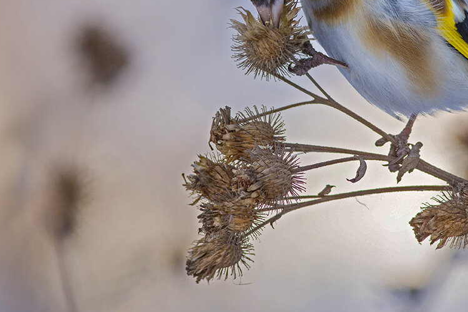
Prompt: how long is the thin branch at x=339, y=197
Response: 0.052 m

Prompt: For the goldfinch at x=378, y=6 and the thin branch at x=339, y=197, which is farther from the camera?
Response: The goldfinch

